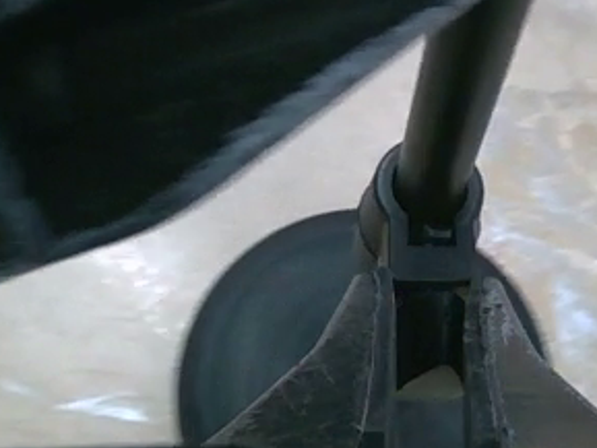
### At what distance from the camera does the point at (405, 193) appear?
0.141 m

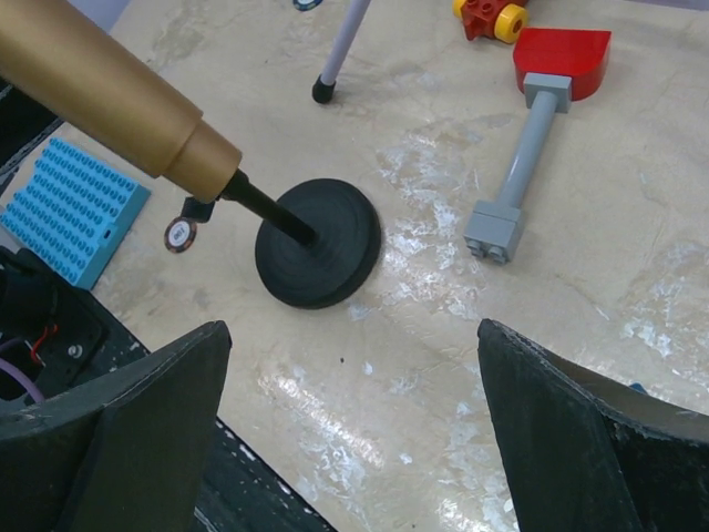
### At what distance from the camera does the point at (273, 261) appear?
0.415 m

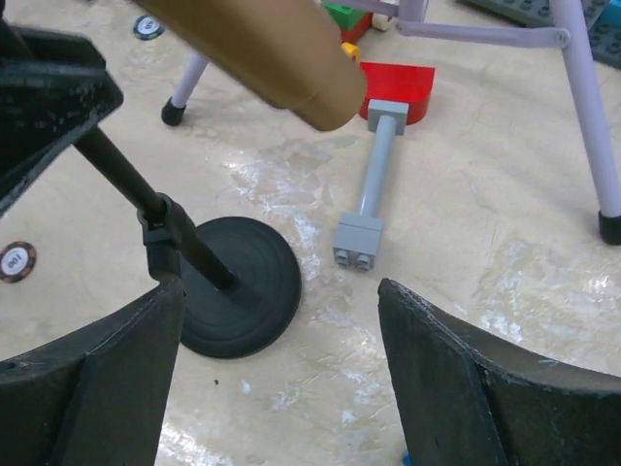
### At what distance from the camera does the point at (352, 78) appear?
0.137 m

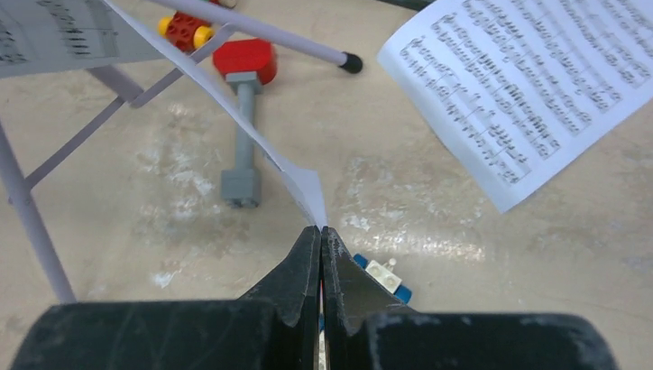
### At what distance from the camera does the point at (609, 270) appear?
0.354 m

